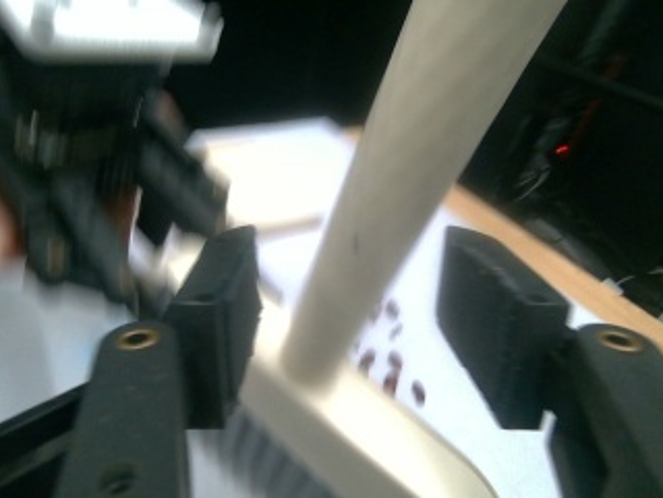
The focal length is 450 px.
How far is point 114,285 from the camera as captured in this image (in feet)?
0.474

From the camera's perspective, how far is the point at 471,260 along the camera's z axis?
0.089 meters

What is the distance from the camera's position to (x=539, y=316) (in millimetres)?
71

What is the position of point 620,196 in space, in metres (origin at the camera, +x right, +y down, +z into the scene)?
(1.055, -0.193, 1.677)

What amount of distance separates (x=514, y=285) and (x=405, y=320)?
31.3 centimetres

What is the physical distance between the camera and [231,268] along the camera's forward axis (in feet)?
0.268

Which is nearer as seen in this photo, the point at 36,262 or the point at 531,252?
the point at 36,262

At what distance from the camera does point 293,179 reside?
53.3cm

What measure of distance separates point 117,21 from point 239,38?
707 millimetres

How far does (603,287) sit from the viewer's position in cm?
51.9

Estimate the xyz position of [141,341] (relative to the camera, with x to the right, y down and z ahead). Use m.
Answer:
(-0.028, 0.014, 0.066)

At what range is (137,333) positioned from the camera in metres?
0.066

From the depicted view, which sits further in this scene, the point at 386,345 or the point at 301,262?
the point at 301,262

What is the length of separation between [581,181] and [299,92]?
4.503 ft

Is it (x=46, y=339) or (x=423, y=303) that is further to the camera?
(x=423, y=303)

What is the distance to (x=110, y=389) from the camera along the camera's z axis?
0.054m

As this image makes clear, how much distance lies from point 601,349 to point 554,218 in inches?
82.38

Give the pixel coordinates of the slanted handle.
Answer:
(405, 177)
